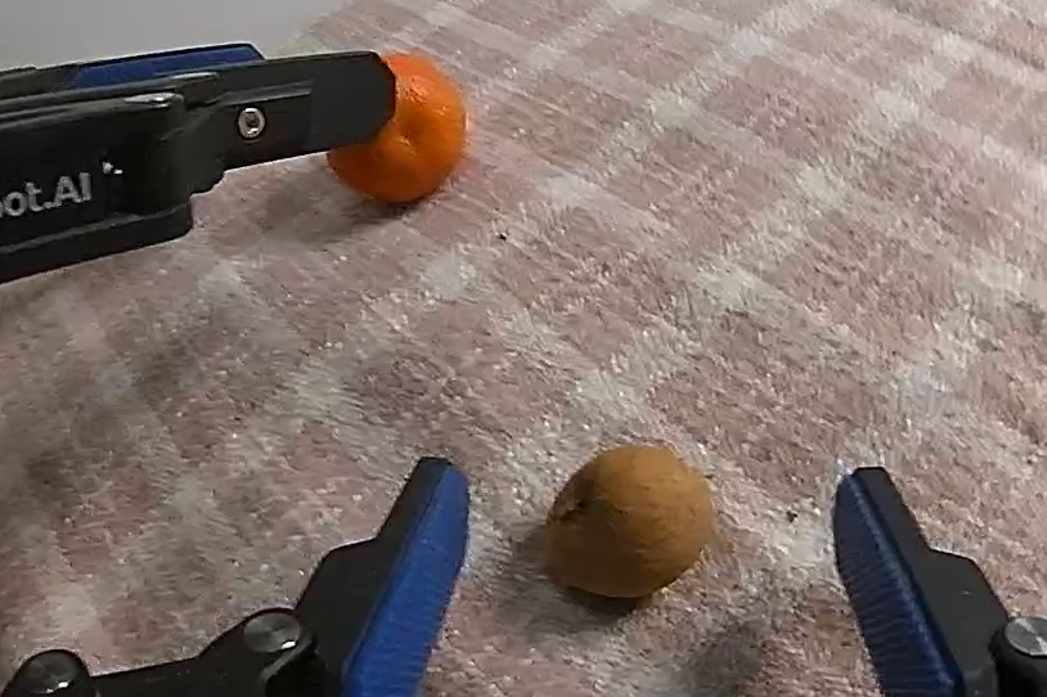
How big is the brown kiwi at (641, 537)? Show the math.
Actual size: about 2.5 cm
Opposite edges: (567, 480), (686, 572)
Apparent size = sqrt((686 - 567)^2 + (572 - 480)^2) = 150 px
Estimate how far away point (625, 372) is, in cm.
16.1
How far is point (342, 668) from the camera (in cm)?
7.0
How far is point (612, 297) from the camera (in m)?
0.173
